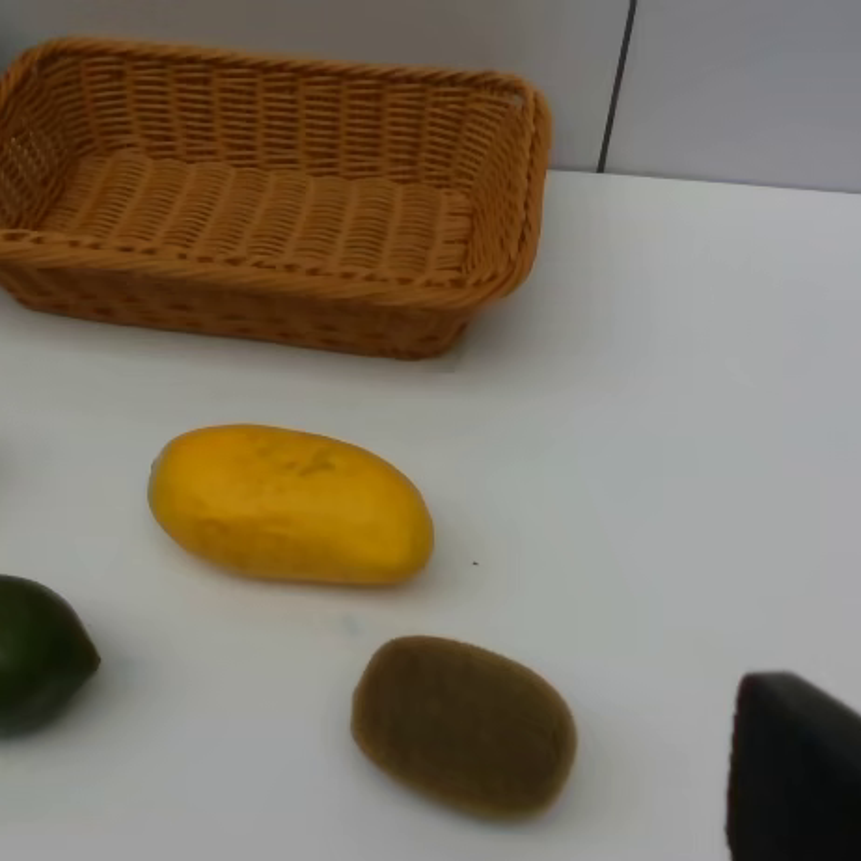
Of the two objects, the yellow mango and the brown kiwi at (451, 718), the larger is the yellow mango.
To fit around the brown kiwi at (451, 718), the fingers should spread 0.053 metres.
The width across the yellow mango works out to 0.059 metres.
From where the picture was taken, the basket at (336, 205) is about 0.630 metres away.
